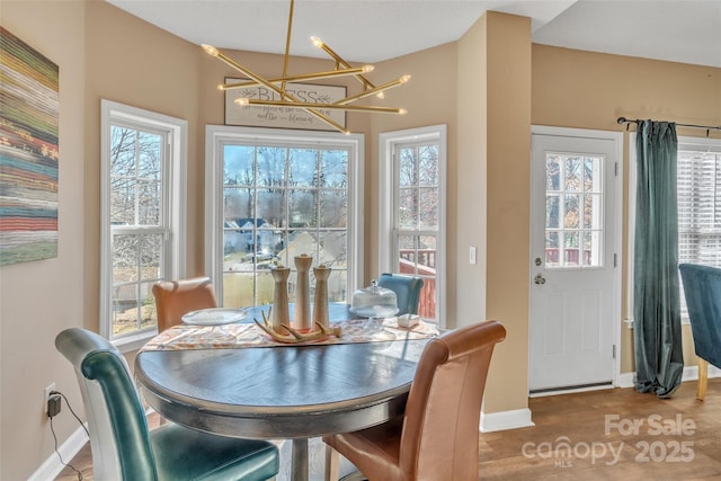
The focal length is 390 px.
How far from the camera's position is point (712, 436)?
246 cm

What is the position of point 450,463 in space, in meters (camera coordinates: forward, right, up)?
(1.40, 0.32, -0.80)

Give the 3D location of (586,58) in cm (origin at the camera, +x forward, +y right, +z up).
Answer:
(310, 178, 144)

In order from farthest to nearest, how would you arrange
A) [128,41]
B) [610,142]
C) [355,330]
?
1. [610,142]
2. [128,41]
3. [355,330]

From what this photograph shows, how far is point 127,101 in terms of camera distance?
258cm

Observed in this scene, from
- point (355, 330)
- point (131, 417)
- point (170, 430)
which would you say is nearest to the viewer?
point (131, 417)

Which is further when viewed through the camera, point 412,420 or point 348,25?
point 348,25

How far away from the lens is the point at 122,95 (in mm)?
2551

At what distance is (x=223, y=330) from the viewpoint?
1903mm

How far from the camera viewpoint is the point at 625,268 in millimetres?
3205

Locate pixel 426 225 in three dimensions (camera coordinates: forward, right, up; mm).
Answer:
(3158, 531, 118)

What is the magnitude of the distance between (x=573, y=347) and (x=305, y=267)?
2.49 meters

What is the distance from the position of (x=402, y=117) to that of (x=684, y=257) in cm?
276

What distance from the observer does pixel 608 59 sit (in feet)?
10.3

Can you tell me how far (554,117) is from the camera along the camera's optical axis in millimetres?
3035

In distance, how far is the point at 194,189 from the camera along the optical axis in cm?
302

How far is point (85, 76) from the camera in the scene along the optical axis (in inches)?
92.7

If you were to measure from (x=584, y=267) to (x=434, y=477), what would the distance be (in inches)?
95.9

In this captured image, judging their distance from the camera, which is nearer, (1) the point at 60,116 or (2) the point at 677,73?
(1) the point at 60,116

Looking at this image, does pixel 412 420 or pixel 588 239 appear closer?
pixel 412 420

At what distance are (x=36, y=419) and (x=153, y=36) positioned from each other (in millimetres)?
2432

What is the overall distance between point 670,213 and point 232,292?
3.56 metres

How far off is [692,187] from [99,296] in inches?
184
